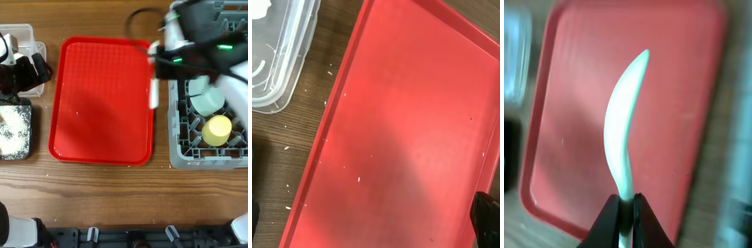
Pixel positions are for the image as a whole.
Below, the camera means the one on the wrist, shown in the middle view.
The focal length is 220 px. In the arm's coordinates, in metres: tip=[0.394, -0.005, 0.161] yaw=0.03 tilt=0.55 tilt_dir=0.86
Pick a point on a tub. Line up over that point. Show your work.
Tub: at (285, 58)
Where the gripper would land: (306, 145)
Error right in the picture ≈ -0.022 m
Error up in the picture ≈ 0.094 m
Picture right, in the arm's axes = (cos(yaw), sin(yaw)) = (cos(0.03), sin(0.03)) = (1.000, 0.030)
Picture up, in the arm's axes = (-sin(yaw), cos(yaw)) = (-0.030, 1.000)
Move = error right × picture right + error up × picture up = -0.022 × (1.000, 0.030) + 0.094 × (-0.030, 1.000) = (-0.025, 0.093) m
Goal = tip + move = (0.394, -0.005) + (-0.025, 0.093) = (0.369, 0.088) m
Distance to move = √((-0.025)² + 0.093²) = 0.096 m
Lined up before moving (within 0.02 m)? 0.096 ≥ 0.02, so no
